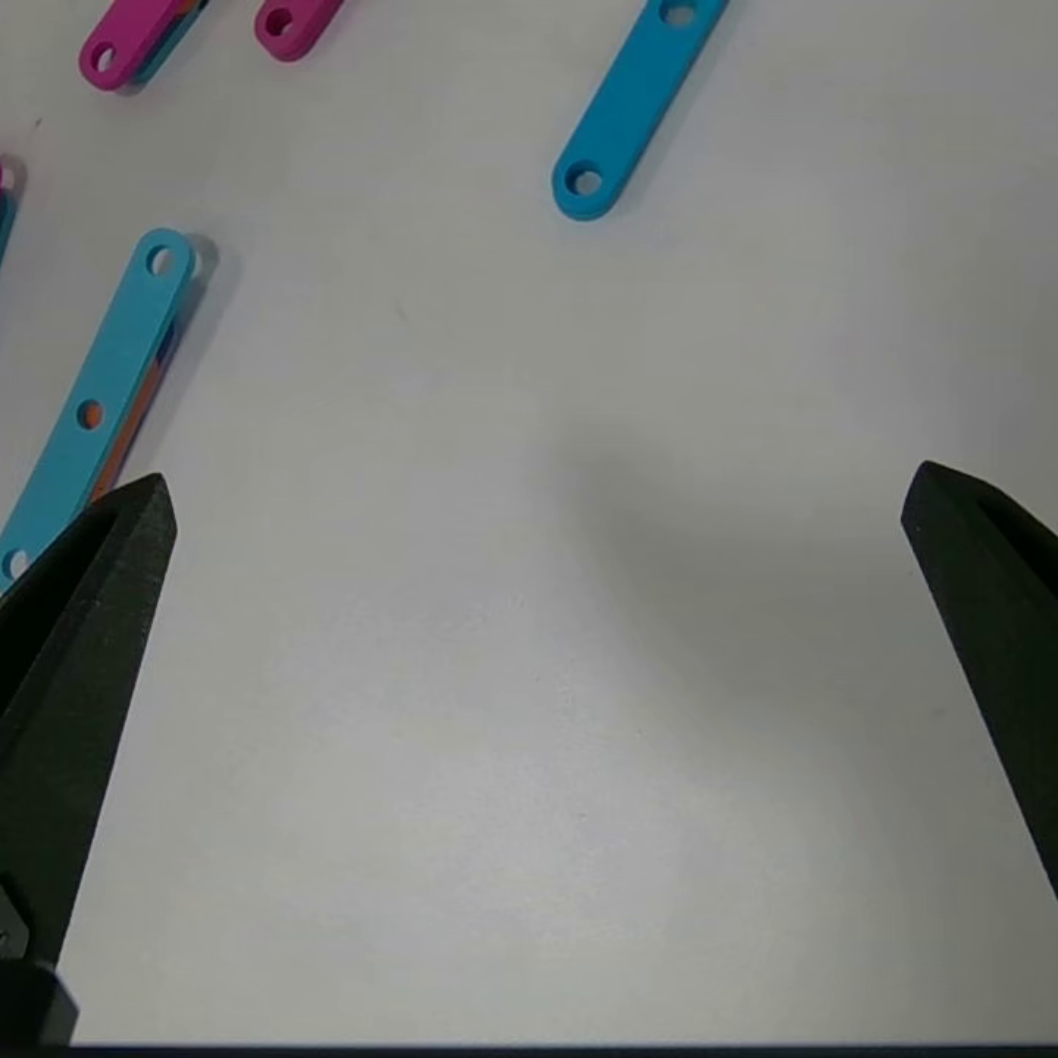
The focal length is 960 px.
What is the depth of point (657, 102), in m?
0.248
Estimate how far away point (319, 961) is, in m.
0.256
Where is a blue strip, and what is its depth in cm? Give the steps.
Pixel: (141, 313)
Edge pixels: (27, 559), (180, 235)
Apparent size = √((180 − 27)² + (559 − 235)²) = 358 px
True size ≈ 10.6 cm
Distance = focal length × true size ÷ apparent size = 960 × 10.6 ÷ 358 = 28.4 cm
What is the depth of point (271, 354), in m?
0.281
